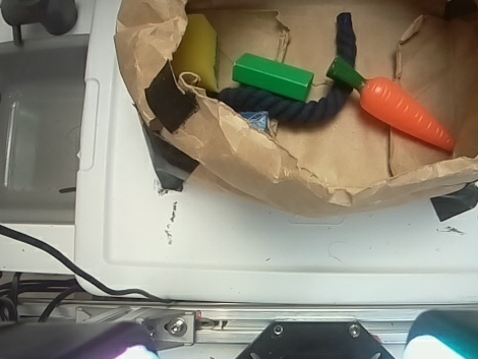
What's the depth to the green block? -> Roughly 25.5 cm.
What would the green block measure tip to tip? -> Roughly 6.2 cm.
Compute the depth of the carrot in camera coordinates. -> Roughly 25.6 cm.
